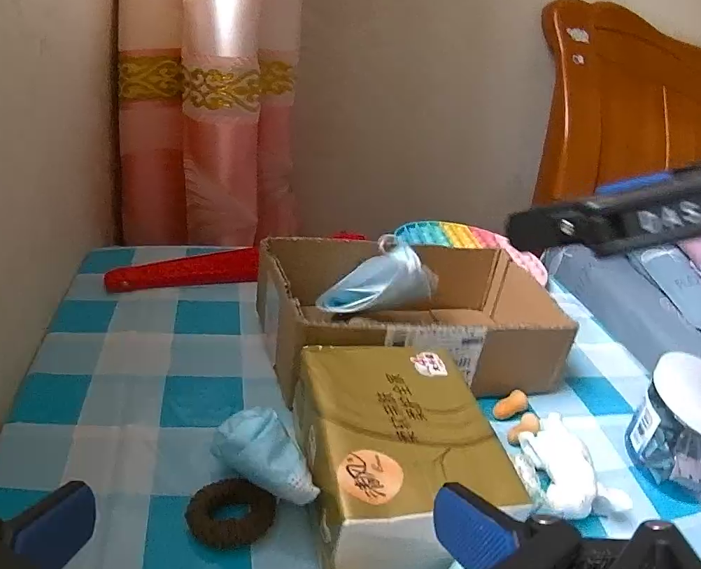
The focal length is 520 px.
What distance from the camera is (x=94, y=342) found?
1.240 feet

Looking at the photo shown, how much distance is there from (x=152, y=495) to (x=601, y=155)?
1.249m

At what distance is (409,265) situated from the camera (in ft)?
1.396

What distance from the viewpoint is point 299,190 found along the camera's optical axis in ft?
4.084

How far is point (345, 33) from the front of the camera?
109.6 centimetres

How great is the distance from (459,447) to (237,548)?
12.4 cm

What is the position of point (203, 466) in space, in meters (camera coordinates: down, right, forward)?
(0.106, -0.085, 0.284)

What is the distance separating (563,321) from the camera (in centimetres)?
39.1

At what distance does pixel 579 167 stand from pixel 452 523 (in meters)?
1.218

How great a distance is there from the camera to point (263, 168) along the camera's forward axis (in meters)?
0.707

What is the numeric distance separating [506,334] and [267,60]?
1.577 feet

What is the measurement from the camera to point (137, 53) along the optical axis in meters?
0.572

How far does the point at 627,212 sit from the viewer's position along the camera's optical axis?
18.0 cm

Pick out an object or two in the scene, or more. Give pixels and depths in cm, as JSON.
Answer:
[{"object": "lidded jar", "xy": [691, 429], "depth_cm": 29.6}, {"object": "blue checked tablecloth", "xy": [131, 370], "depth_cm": 35.5}, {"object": "red folded fan", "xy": [180, 272], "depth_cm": 47.9}, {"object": "open cardboard box", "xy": [523, 328], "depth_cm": 35.9}, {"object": "white plush toy", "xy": [569, 464], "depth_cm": 27.9}, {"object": "folded blue mask", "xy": [264, 454], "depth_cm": 22.7}]

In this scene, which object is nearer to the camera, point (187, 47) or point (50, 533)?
point (50, 533)

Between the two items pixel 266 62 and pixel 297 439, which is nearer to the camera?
pixel 297 439

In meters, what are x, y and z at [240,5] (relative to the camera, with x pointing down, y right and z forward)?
(-0.314, -0.107, 0.511)

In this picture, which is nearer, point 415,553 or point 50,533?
point 50,533
